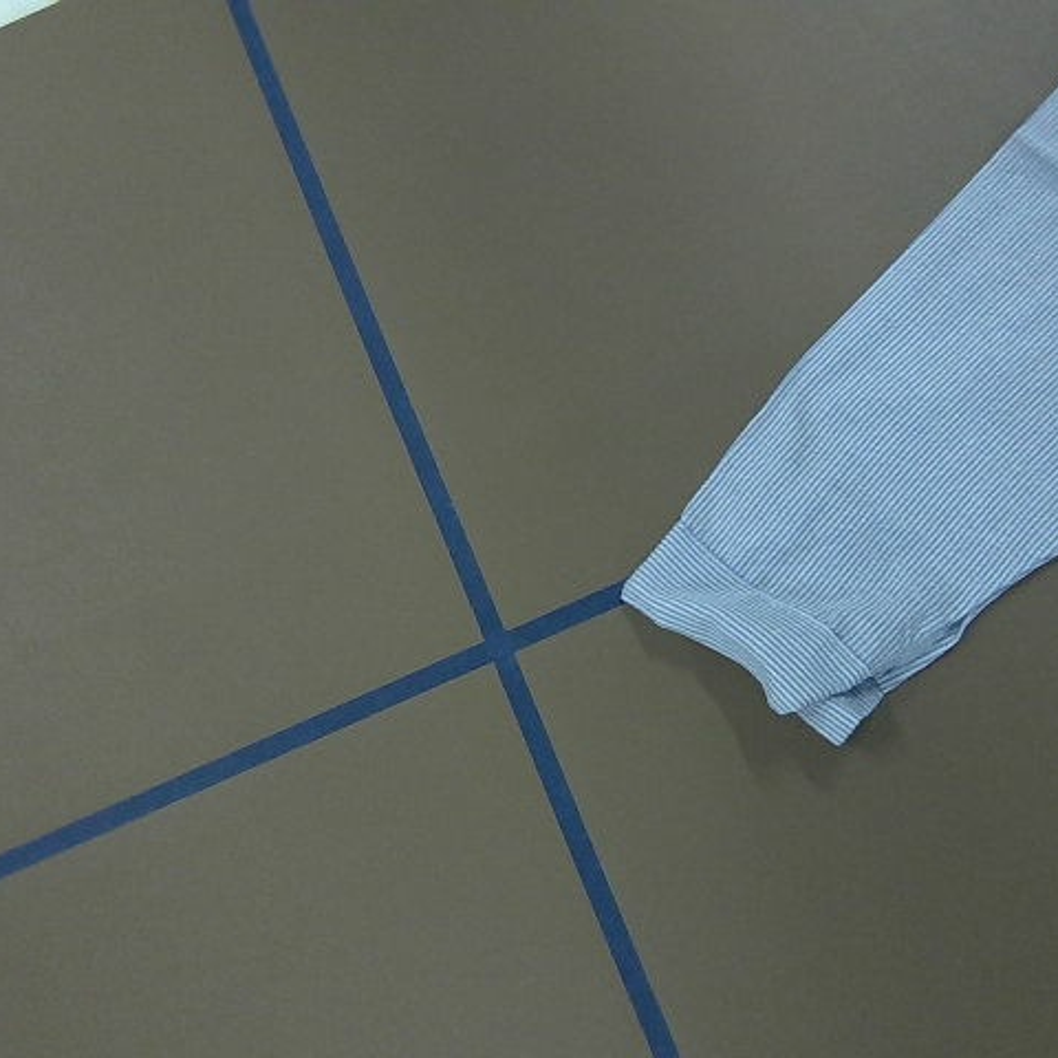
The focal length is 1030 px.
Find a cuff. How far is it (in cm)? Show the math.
Pixel: (810, 673)
Endpoints: (649, 558), (865, 715)
Size in pixels = √((865 - 649)² + (715 - 558)²) = 267 px
Actual size ≈ 11.2 cm
Distance = focal length × actual size / size in pixels = 1030 × 11.2 / 267 = 43.2 cm
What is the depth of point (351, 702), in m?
0.45
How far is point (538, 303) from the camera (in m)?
0.48
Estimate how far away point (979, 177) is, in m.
0.47
